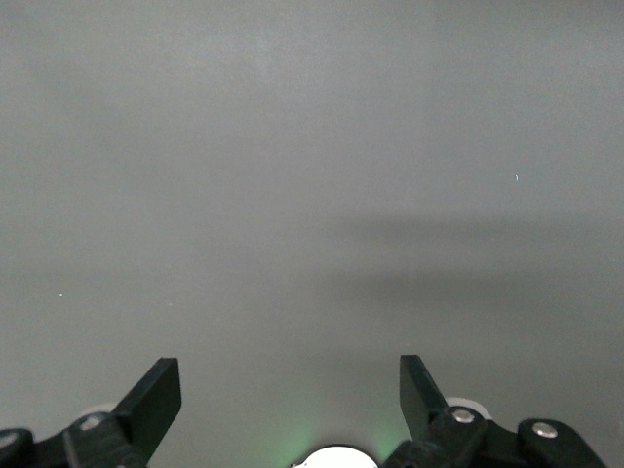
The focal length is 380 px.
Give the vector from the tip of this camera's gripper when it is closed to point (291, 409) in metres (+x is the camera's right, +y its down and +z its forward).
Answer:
(-0.031, 0.232, 0.483)

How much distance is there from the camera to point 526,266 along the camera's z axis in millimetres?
542

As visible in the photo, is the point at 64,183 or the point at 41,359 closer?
the point at 64,183

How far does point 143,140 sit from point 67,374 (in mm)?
448

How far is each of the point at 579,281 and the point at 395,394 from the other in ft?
1.075

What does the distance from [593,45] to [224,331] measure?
0.639 meters

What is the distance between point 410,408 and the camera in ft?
0.446

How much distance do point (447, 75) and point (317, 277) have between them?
327 mm

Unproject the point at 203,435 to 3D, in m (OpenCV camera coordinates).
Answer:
(-0.203, 0.358, 0.681)

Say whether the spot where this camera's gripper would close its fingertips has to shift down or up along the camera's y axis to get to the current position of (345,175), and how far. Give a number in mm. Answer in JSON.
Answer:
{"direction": "up", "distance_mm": 150}

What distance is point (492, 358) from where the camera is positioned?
588 mm

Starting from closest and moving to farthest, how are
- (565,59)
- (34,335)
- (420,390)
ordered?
(420,390) → (565,59) → (34,335)

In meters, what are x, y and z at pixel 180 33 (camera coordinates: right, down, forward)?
(-0.175, -0.267, 0.489)

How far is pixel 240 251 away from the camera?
571mm

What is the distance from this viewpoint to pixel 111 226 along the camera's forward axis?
0.576m

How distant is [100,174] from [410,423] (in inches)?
22.36

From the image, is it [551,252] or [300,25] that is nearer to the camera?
[300,25]

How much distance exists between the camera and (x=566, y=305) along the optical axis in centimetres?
55.4

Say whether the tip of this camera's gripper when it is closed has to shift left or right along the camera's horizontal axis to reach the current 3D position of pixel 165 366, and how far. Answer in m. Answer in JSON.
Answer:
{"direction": "left", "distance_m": 0.046}

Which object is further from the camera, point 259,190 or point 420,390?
point 259,190

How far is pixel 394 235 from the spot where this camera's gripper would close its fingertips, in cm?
40.5

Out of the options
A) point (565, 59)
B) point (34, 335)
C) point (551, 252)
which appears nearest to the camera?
point (565, 59)

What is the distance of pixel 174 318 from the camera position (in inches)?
24.16

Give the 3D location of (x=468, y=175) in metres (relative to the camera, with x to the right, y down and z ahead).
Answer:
(0.209, -0.085, 0.512)

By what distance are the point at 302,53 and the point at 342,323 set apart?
0.391 m

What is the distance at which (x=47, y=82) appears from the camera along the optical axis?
20.51 inches

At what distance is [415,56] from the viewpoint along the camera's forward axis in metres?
0.475
